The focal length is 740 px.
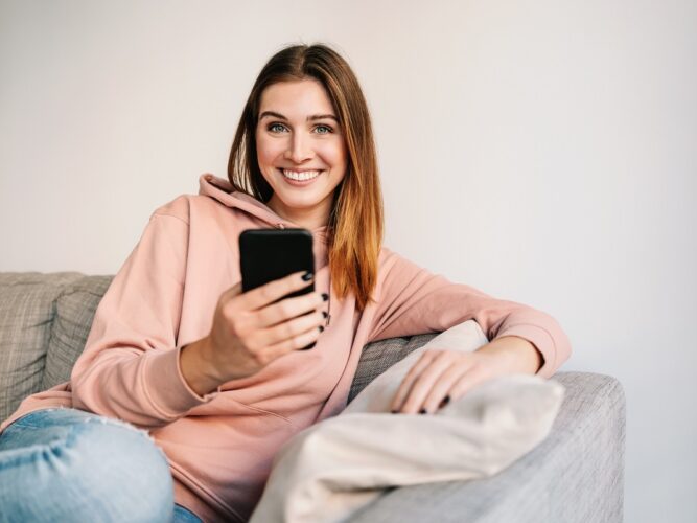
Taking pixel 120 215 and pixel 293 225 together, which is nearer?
pixel 293 225

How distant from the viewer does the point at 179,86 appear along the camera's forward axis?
6.76 ft

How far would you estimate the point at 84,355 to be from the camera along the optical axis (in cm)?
108

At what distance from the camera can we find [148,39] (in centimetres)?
211

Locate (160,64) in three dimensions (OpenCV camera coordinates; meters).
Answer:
(-0.53, -0.56, 2.09)

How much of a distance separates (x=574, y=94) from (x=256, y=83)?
2.11ft

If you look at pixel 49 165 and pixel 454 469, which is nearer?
pixel 454 469

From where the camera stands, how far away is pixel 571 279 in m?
1.53

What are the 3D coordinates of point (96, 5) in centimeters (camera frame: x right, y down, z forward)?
(-76, -77, 221)

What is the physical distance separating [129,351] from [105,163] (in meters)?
1.26

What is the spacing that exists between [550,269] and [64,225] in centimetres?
151

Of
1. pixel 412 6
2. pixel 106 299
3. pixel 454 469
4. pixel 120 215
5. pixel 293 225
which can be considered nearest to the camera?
pixel 454 469

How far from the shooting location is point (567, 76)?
1.51m

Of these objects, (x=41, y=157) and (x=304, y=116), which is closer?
(x=304, y=116)

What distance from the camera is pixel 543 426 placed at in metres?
0.78

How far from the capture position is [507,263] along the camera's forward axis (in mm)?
1597

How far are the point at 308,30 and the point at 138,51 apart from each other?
23.1 inches

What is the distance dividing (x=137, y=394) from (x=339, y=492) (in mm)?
309

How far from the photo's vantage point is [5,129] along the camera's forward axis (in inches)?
93.8

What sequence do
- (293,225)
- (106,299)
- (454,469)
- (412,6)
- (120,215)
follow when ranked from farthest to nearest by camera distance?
(120,215), (412,6), (293,225), (106,299), (454,469)

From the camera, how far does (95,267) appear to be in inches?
87.7

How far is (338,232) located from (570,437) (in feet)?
1.87

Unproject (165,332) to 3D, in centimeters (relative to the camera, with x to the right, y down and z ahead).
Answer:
(-29, 11, 115)
